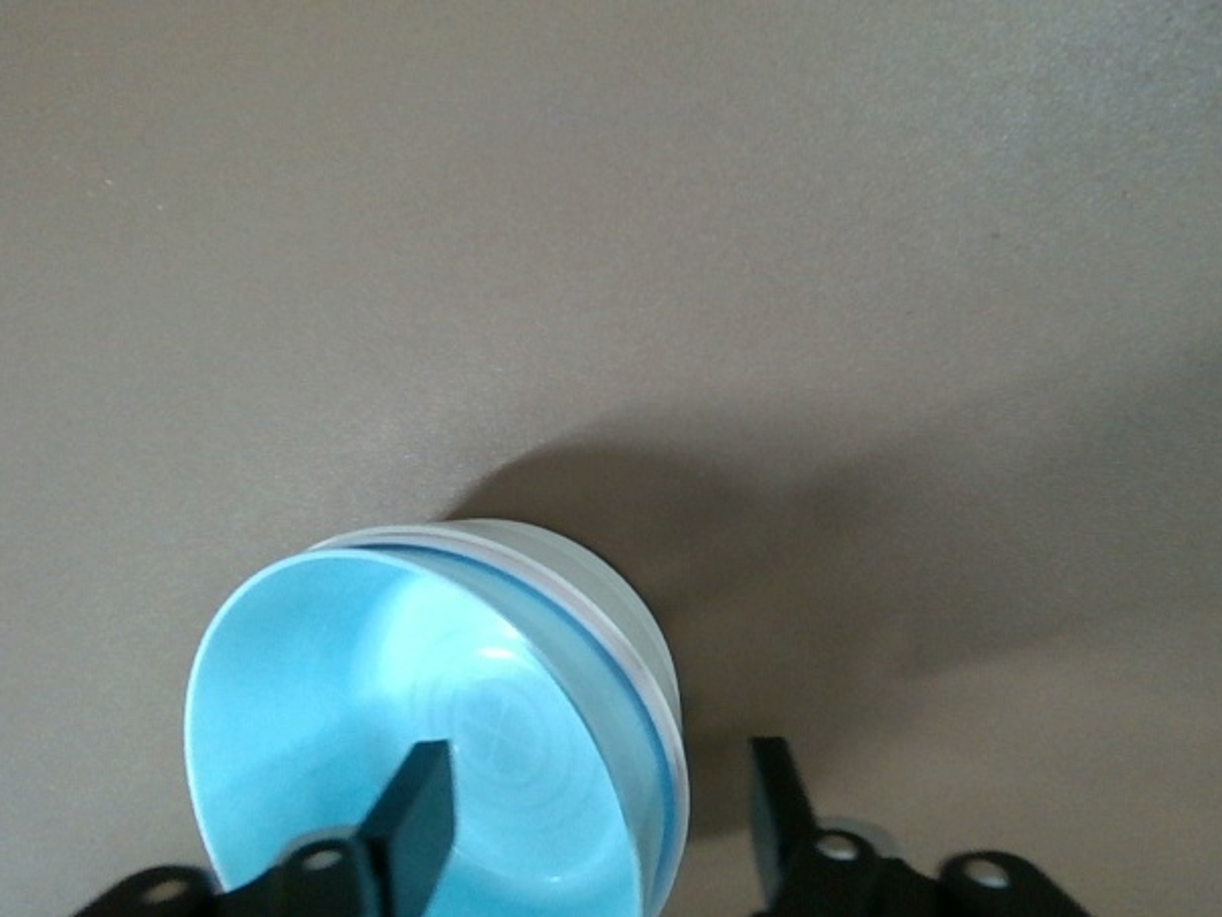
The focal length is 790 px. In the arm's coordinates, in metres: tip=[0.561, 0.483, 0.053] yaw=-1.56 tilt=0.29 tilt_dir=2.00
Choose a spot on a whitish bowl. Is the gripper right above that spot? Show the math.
Whitish bowl: pixel (624, 610)
Spot straight below the gripper: (656, 674)
Gap right in the picture: about -0.004 m
Gap up in the picture: about 0.024 m
Picture right, in the arm's axes = (cos(yaw), sin(yaw)) = (cos(-1.56), sin(-1.56)) = (0.011, -1.000)
Picture up, in the arm's axes = (-sin(yaw), cos(yaw)) = (1.000, 0.011)
Move = gap right * picture right + gap up * picture up = -0.004 * (0.011, -1.000) + 0.024 * (1.000, 0.011) = (0.024, 0.004) m
New position = tip + move = (0.561, 0.483) + (0.024, 0.004) = (0.585, 0.487) m
Length of the move = sqrt(0.024^2 + 0.004^2) = 0.024 m
Lined up (within 0.02 m)? 0.024 >= 0.02, so no
